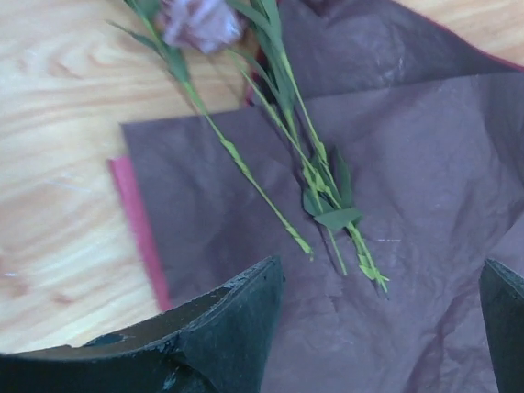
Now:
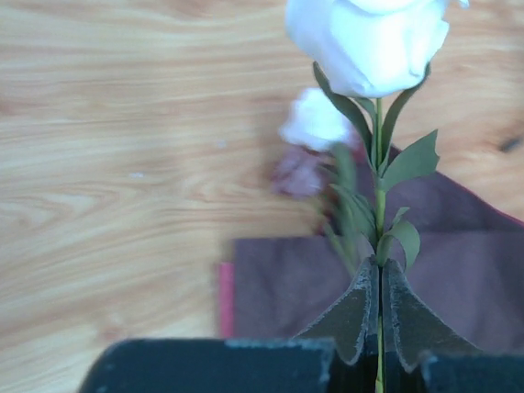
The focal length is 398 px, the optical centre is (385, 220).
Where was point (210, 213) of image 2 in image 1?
[87, 93]
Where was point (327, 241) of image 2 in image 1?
[261, 113]
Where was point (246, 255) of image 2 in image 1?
[148, 144]
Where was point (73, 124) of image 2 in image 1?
out of view
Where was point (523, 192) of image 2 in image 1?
[515, 24]
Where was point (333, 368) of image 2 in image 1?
on the gripper
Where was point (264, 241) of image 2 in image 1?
[168, 122]
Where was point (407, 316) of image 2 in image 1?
on the gripper
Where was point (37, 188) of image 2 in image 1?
out of view
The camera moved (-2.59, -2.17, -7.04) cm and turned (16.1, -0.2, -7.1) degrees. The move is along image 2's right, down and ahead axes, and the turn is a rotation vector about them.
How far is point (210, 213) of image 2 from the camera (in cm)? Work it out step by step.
Same point in image 1: (87, 93)
Lens distortion: small
With the camera's turn undone = (87, 93) rotated by (-16.1, 0.2, 7.1) degrees = (117, 176)
Parallax in x = 117 - 210 = -93 px
Pixels from centre = 117 - 385 = -268 px
Depth = (focal length * move right - pixels from centre * move ahead) / parallax = (398 * (-2.59) - (-268) * (-7.04)) / (-93) = (-1030.82 - 1886.72) / (-93) = -2917.54 / (-93) = 31.4 cm
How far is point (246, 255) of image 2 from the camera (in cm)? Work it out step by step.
Same point in image 1: (148, 144)
Lens distortion: small
With the camera's turn undone = (148, 144) rotated by (-16.1, 0.2, 7.1) degrees = (159, 229)
Parallax in x = 159 - 246 = -87 px
Pixels from centre = 159 - 385 = -226 px
Depth = (focal length * move right - pixels from centre * move ahead) / parallax = (398 * (-2.59) - (-226) * (-7.04)) / (-87) = (-1030.82 - 1591.04) / (-87) = -2621.86 / (-87) = 30.1 cm
